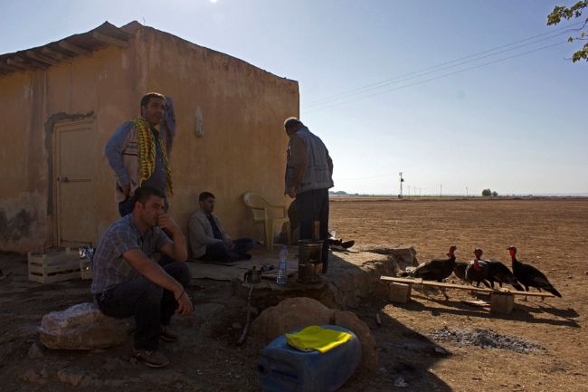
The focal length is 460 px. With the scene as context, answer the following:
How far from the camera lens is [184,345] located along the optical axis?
379 centimetres

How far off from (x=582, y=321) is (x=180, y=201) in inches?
219

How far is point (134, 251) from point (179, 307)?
0.50m

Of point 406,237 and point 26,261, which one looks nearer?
point 26,261

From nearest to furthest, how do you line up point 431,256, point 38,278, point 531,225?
point 38,278 < point 431,256 < point 531,225

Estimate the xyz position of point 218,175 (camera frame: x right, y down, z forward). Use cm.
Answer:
(-125, -34, 751)

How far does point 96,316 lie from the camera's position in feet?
11.6

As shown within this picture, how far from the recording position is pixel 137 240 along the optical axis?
3.39 metres

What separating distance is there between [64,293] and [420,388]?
3862 mm

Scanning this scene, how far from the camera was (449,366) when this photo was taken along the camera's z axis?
13.3ft

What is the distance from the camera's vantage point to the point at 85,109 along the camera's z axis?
6.88 m

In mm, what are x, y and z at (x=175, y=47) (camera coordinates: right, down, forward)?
(-1766, -2203, 6758)

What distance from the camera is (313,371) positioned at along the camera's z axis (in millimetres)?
2908

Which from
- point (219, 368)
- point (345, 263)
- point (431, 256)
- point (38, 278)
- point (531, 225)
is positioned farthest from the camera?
point (531, 225)

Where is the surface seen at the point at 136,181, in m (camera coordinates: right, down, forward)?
(-1.62, -0.15, 4.68)

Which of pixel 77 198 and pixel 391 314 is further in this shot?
pixel 77 198

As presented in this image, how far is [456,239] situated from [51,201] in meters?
12.2

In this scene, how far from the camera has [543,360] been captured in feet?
14.0

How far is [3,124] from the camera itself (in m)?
8.39

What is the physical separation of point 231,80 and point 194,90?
941 mm

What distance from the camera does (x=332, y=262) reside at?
265 inches

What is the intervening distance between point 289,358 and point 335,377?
42 centimetres

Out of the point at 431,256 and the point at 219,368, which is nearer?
the point at 219,368
